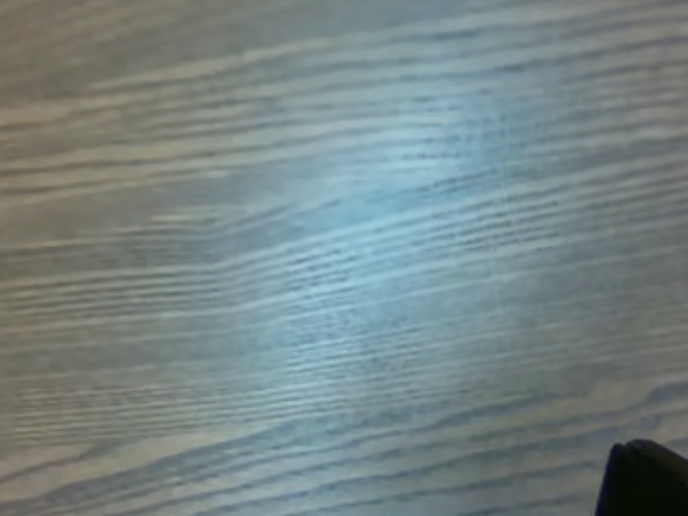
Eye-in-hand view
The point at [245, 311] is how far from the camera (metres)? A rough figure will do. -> approx. 0.30 m
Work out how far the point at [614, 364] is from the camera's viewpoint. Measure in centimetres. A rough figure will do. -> approx. 28 cm
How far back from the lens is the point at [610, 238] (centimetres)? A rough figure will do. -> approx. 28 cm
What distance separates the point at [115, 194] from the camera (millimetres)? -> approx. 307 mm
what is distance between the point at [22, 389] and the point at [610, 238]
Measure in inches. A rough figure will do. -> approx. 10 in
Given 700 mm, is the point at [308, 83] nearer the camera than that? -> yes
